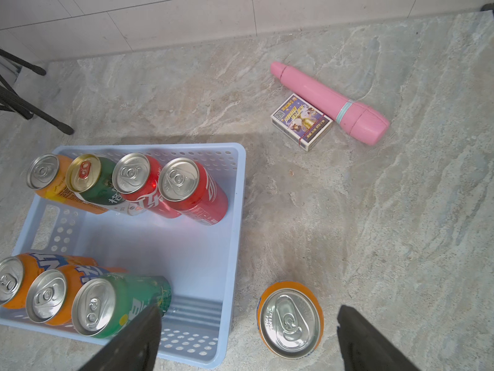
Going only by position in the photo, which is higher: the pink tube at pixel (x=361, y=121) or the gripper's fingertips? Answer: The pink tube at pixel (x=361, y=121)
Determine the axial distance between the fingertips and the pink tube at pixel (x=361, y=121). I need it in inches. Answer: Around 10.5 inches
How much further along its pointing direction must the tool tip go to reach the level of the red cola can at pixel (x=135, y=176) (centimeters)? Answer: Around 19.0 centimeters
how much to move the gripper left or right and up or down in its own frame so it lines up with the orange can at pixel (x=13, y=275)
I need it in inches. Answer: Left by 11.8 inches / down by 4.4 inches
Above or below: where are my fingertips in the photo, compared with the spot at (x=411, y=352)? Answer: Above
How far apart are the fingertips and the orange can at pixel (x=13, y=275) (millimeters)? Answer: Around 345 millimeters
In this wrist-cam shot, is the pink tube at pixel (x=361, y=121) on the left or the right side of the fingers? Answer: Right
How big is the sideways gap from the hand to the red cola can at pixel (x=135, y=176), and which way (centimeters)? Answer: Left by 15.0 centimeters
